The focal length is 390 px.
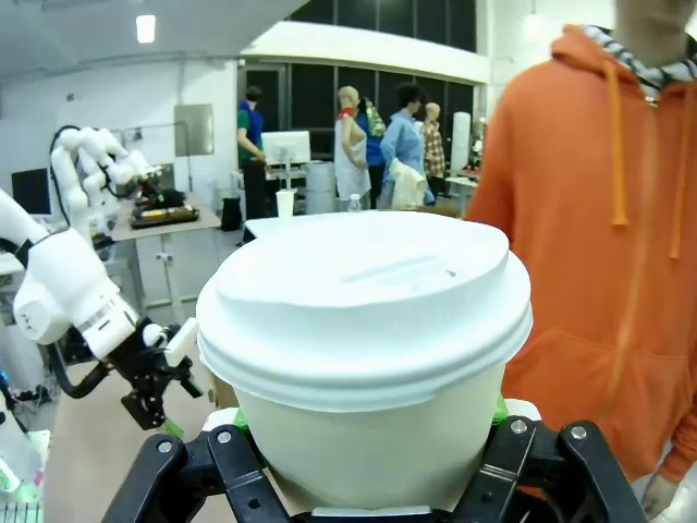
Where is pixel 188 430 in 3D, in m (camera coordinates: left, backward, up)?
(0.293, -0.647, -0.295)

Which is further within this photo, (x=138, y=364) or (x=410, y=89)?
(x=410, y=89)

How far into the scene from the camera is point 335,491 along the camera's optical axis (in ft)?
0.281

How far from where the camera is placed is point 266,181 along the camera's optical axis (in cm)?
437.9

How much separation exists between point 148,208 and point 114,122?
3.915 m

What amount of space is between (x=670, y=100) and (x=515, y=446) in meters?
0.380

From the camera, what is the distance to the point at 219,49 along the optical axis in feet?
15.952

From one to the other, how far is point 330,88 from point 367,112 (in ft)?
8.389

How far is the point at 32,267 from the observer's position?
0.413 m

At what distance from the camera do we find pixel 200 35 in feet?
13.251

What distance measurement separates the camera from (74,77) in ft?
14.033

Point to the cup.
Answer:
(366,327)

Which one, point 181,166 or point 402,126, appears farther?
point 181,166

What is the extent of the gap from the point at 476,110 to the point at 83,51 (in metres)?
6.643

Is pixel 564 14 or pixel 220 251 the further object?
pixel 564 14

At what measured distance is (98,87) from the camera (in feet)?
14.833

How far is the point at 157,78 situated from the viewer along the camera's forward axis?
16.060 ft

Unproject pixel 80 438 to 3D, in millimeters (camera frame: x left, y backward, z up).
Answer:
(507, -578, -318)
